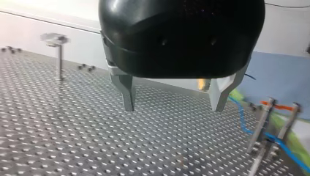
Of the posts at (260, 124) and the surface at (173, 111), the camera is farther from the surface at (173, 111).
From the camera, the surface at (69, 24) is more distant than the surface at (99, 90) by 23.6 inches.
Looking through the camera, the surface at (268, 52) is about 46.2 inches away.
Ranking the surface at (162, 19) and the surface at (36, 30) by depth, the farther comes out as the surface at (36, 30).
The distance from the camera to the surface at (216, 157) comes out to 15.6 inches.
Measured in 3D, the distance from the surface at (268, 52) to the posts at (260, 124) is 43.1 inches.
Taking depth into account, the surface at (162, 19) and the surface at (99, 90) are 19.6 inches apart.
